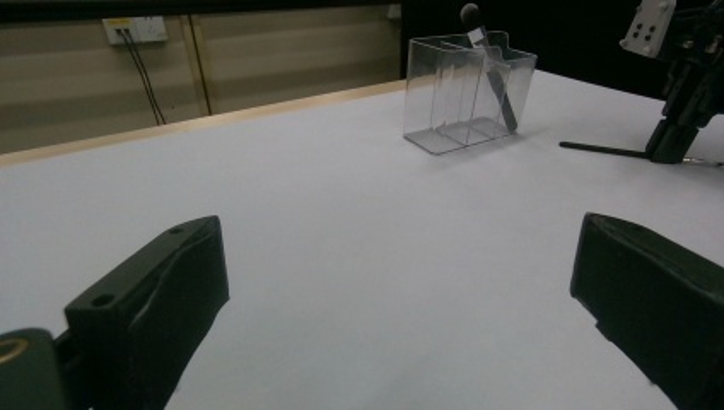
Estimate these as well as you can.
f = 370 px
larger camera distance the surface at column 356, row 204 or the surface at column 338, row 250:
the surface at column 356, row 204
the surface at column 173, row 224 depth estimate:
27 centimetres
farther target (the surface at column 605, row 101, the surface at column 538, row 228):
the surface at column 605, row 101
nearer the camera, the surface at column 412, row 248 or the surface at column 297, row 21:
the surface at column 412, row 248
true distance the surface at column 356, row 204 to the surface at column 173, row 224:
14 centimetres
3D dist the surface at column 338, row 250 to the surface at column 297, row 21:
143 centimetres
